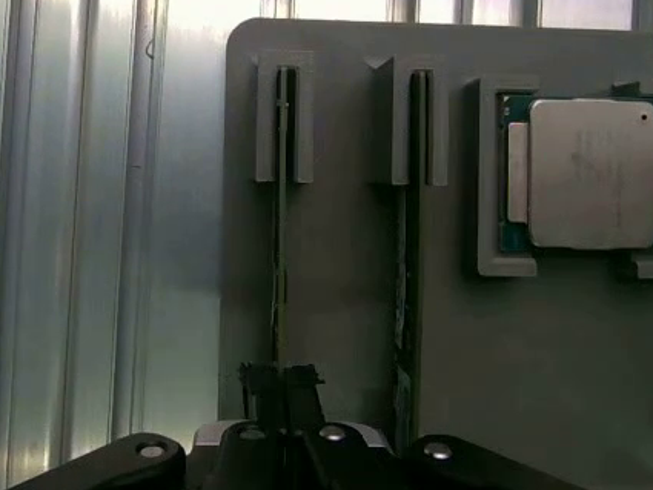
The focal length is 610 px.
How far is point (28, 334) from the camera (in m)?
0.19
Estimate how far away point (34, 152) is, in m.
0.19
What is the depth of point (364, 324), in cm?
18.1
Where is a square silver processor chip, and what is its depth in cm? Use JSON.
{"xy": [592, 145], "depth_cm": 17.1}
